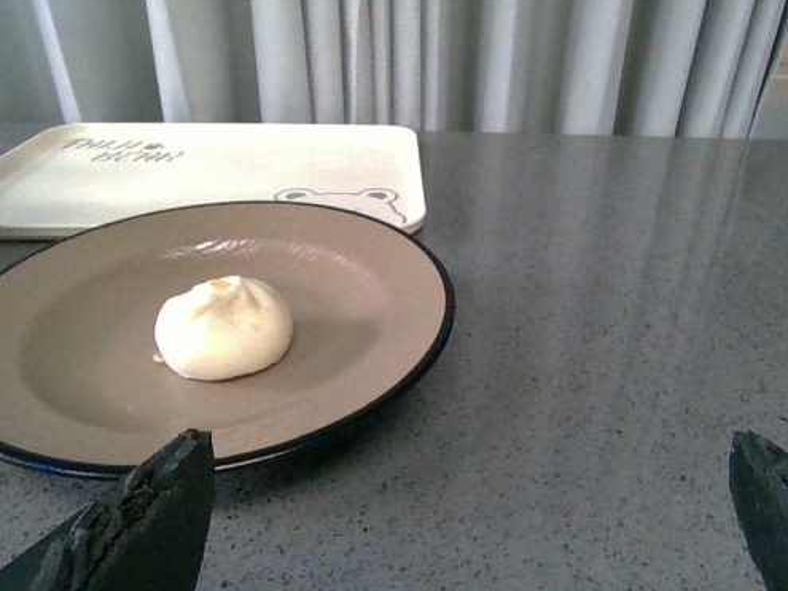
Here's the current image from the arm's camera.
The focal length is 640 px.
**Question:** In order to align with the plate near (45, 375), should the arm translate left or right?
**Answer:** left

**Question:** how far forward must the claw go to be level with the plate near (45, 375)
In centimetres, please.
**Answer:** 14.2cm

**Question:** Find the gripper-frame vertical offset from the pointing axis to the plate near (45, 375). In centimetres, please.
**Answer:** down 9.0cm

